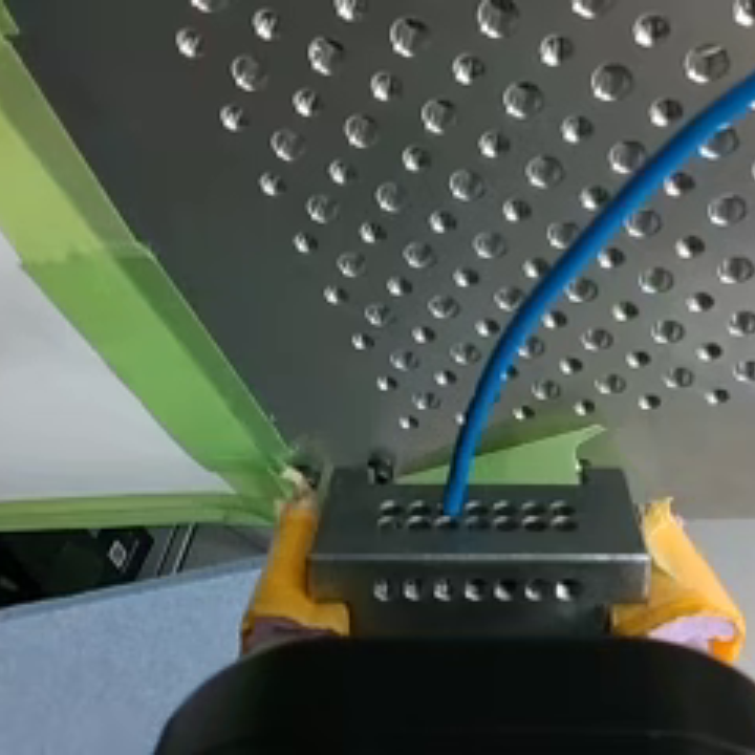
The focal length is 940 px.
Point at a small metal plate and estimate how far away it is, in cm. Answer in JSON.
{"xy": [517, 567], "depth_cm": 11.1}
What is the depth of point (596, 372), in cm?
28.4
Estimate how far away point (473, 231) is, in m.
0.247
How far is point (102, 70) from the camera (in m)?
0.225
